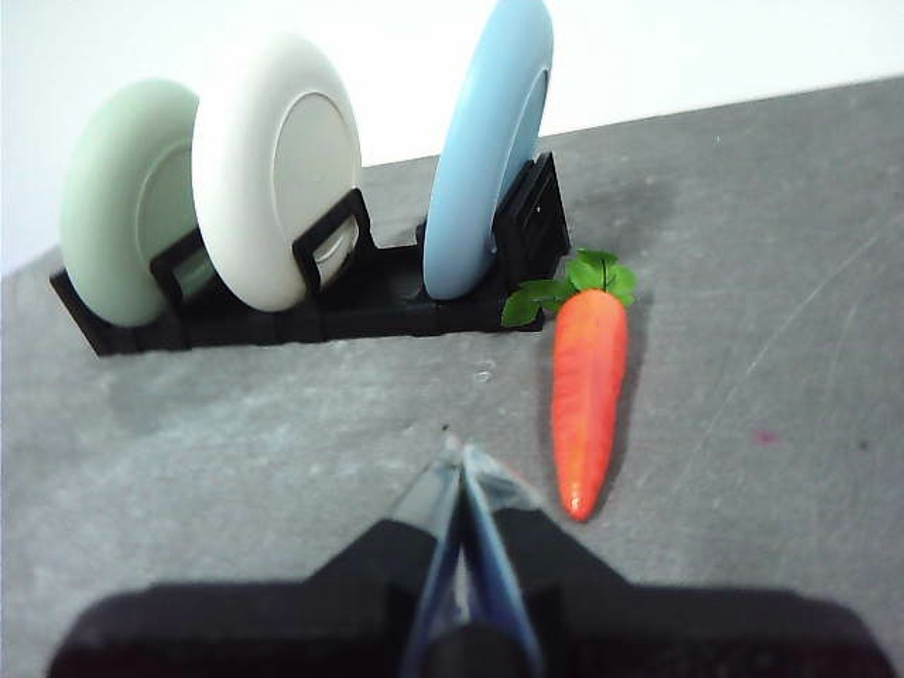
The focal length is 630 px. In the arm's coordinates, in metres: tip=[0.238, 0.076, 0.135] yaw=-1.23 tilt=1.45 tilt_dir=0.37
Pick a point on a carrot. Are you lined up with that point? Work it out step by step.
Carrot: pixel (591, 300)
Spot straight below the gripper: below the image
Gap right in the image ≈ 0.055 m
Gap up in the image ≈ 0.211 m
Image right, in the arm's axes = (cos(yaw), sin(yaw)) = (cos(-1.23), sin(-1.23)) = (0.334, -0.942)
Image up, in the arm's axes = (-sin(yaw), cos(yaw)) = (0.942, 0.334)
Move = gap right × image right + gap up × image up = 0.055 × (0.334, -0.942) + 0.211 × (0.942, 0.334) = (0.217, 0.019) m
Target = tip + move = (0.238, 0.076) + (0.217, 0.019) = (0.455, 0.095) m
Length of the move = √(0.217² + 0.019²) = 0.218 m
Lined up (within 0.02 m)? 0.218 ≥ 0.02, so no
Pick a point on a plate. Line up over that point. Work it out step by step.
Plate: pixel (277, 151)
Spot straight below the gripper: below the image
Gap right in the image ≈ -0.115 m
Gap up in the image ≈ 0.307 m
Image right, in the arm's axes = (cos(yaw), sin(yaw)) = (cos(-1.23), sin(-1.23)) = (0.334, -0.942)
Image up, in the arm's axes = (-sin(yaw), cos(yaw)) = (0.942, 0.334)
Move = gap right × image right + gap up × image up = -0.115 × (0.334, -0.942) + 0.307 × (0.942, 0.334) = (0.251, 0.211) m
Target = tip + move = (0.238, 0.076) + (0.251, 0.211) = (0.489, 0.287) m
Length of the move = √(0.251² + 0.211²) = 0.328 m
Lined up to begin with (within 0.02 m)? 0.328 ≥ 0.02, so no
